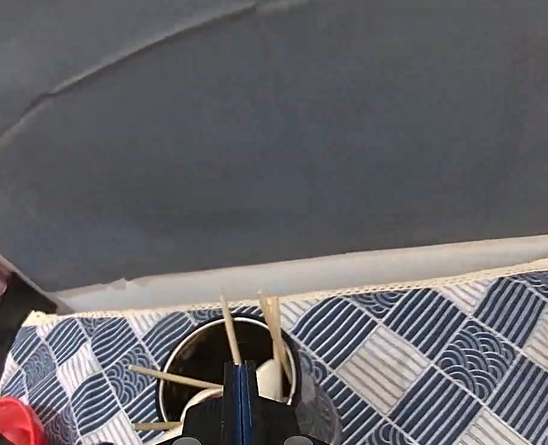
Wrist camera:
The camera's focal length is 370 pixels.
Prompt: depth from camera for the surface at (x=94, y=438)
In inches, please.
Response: 14.7 inches

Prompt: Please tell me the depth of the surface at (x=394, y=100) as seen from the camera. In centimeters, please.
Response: 29.1 centimeters

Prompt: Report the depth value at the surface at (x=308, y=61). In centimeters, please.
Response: 27.5 centimeters

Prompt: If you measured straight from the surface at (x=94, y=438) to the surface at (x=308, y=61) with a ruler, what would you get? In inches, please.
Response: 19.2 inches

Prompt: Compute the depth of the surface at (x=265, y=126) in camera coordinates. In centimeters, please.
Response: 32.6 centimeters

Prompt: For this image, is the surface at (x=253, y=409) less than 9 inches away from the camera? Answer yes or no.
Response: Yes

